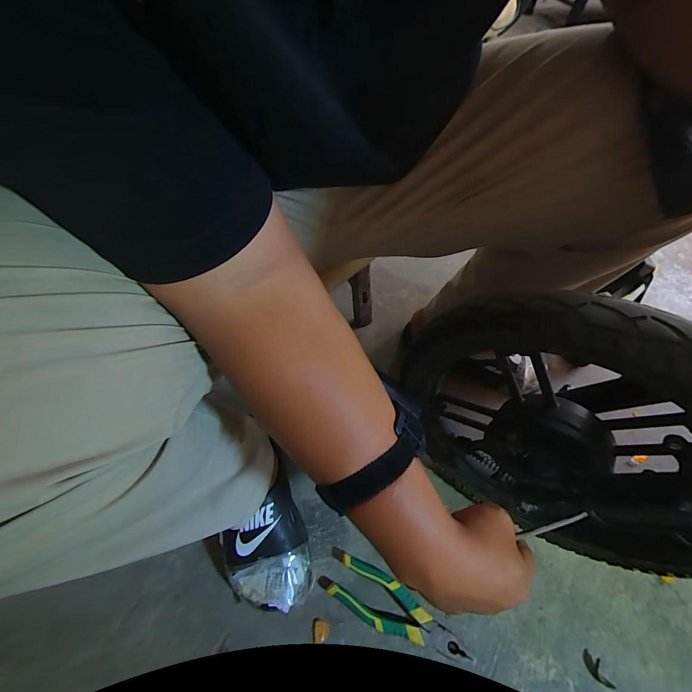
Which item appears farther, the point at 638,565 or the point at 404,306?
the point at 404,306

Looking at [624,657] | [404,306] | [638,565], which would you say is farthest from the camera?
[404,306]

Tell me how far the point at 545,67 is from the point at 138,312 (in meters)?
0.368

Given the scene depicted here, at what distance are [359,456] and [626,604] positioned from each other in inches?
22.02

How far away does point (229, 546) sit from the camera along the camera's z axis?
45.2 centimetres

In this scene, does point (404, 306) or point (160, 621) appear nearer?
point (160, 621)

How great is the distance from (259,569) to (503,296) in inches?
17.79

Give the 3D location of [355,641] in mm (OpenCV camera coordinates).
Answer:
(12, 399, 458)

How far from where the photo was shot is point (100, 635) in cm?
44.6

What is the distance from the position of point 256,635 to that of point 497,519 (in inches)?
15.34

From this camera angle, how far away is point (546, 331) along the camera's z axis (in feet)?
0.959

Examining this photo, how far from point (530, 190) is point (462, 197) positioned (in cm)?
6.0

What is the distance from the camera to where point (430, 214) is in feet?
1.141

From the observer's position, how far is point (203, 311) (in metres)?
0.184

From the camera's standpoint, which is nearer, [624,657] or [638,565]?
[638,565]

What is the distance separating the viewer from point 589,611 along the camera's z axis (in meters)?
0.479

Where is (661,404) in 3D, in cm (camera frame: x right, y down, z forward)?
(32.5, 6.0, 34.9)

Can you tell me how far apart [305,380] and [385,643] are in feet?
1.524

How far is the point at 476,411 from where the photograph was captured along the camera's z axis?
0.445 m

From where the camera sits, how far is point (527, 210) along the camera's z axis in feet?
1.082

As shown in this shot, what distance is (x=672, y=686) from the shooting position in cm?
44.0

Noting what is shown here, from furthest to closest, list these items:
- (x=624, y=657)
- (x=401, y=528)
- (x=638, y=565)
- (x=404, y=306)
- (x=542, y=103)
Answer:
(x=404, y=306), (x=624, y=657), (x=638, y=565), (x=542, y=103), (x=401, y=528)

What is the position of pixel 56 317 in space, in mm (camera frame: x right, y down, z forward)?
(-116, -11, 136)
